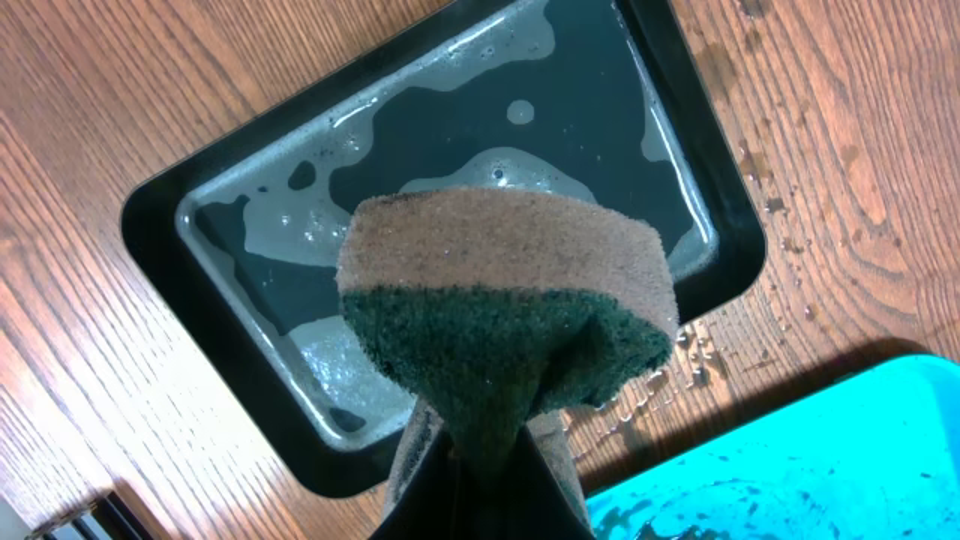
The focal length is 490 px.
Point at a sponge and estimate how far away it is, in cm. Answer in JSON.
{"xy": [507, 302], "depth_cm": 6.8}
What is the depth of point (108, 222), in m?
0.260
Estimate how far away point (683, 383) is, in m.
0.298
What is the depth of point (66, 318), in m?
0.271
